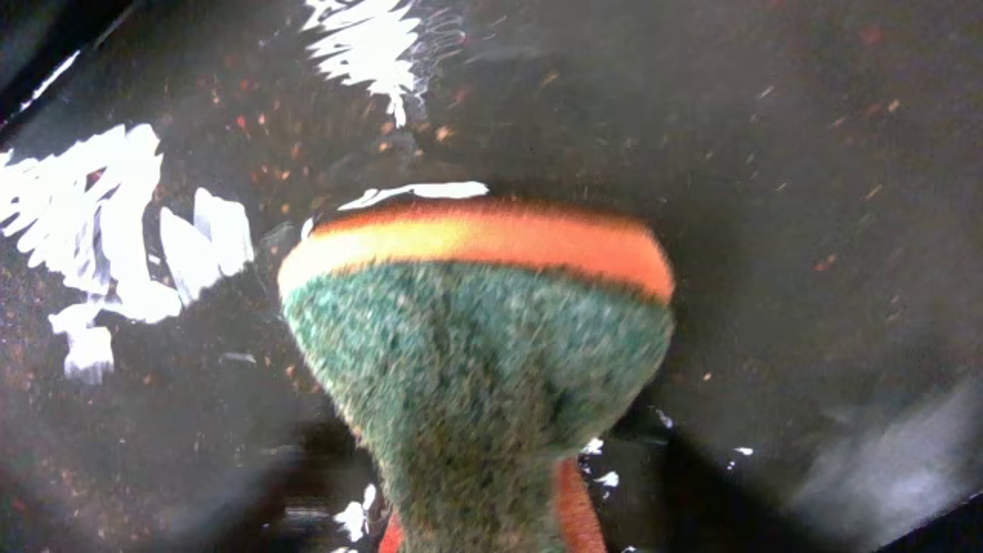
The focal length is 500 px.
- From the camera, how far is the sponge (cm)?
= 7.0
- Before approaching the sponge, how far must I move horizontally and vertically to be lined up (cm)?
= 0.1 left / 3.7 up
